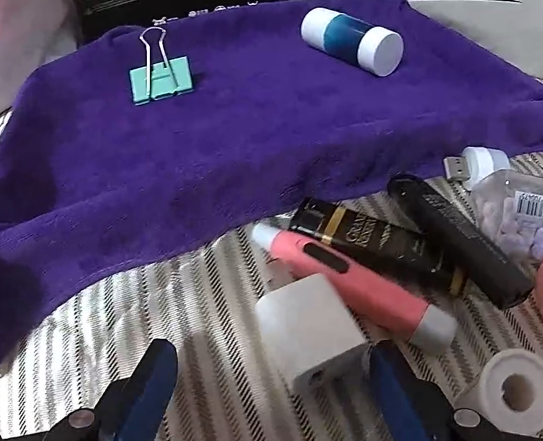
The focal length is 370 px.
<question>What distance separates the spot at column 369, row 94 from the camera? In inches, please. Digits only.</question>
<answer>9</answer>
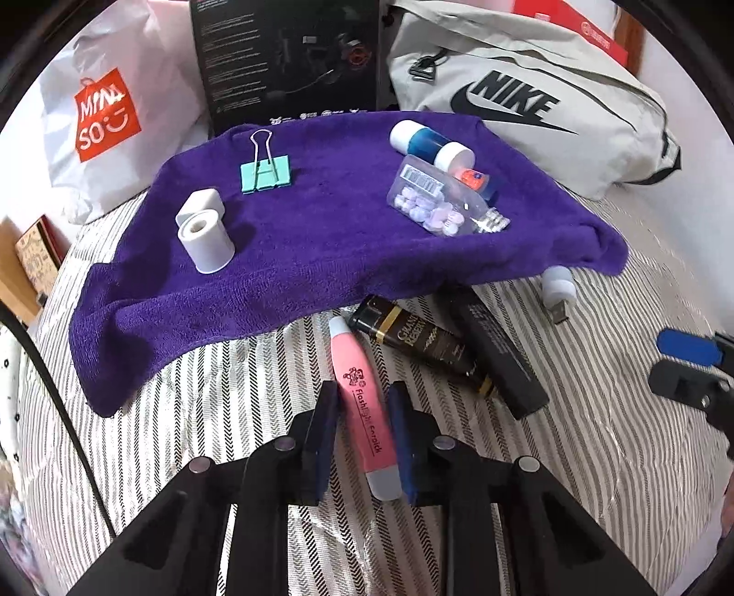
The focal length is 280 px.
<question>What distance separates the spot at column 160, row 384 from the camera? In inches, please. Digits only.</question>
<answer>5</answer>
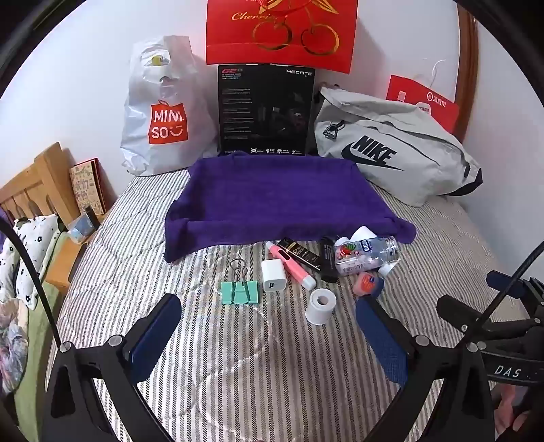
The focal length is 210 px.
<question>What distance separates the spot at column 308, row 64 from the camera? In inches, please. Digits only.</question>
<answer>13</answer>
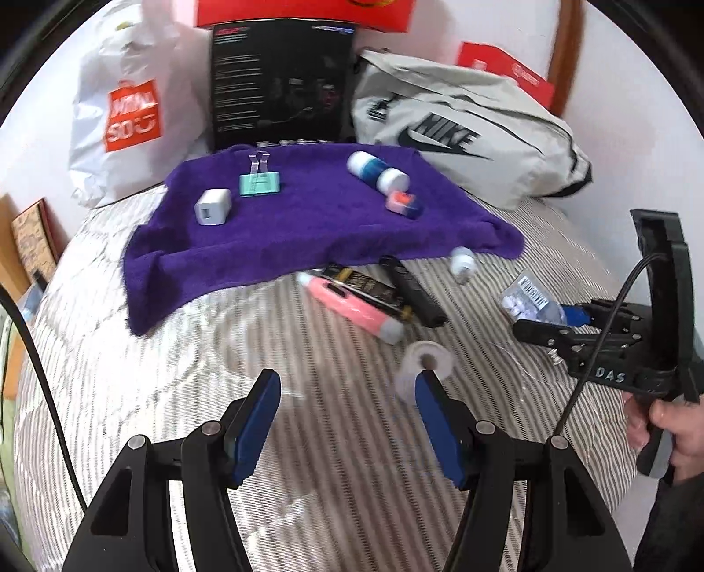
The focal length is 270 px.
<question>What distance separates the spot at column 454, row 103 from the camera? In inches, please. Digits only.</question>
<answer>12</answer>
